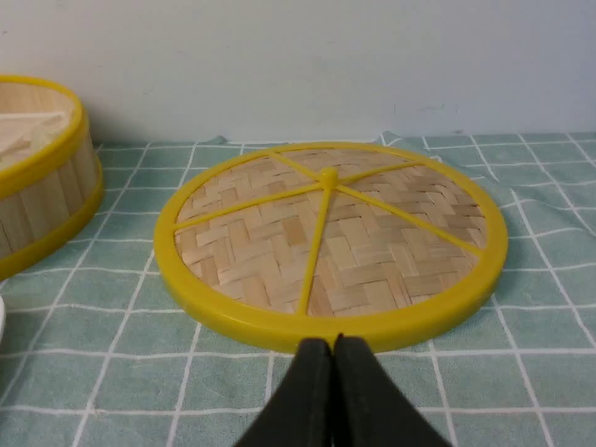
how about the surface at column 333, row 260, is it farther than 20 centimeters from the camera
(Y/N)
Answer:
Y
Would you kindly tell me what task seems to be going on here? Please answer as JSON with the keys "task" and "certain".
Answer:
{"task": "possibly picking up the round woven lid to place it on the container at the left", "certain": false}
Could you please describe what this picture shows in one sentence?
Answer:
A round woven lid with a yellow rim and yellow spokes rests on a green tiled surface, with part of a matching yellow-trimmed round container at the left and dark gripper fingers at the bottom edge.
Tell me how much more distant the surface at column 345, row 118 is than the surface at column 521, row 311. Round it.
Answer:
22 centimeters
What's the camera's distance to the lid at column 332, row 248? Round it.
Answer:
35 centimeters
